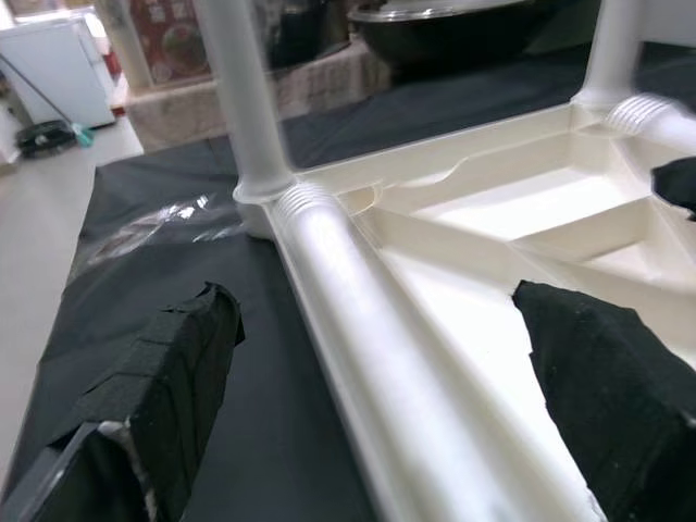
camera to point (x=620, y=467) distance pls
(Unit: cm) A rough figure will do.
7 cm from the camera.
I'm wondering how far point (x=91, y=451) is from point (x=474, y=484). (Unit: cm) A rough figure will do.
14 cm
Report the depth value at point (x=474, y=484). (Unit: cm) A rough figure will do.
About 16 cm.
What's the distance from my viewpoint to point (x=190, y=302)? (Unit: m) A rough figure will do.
About 0.09 m.
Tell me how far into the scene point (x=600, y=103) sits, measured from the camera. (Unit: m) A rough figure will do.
Looks like 0.41 m.
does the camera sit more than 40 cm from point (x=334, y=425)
no
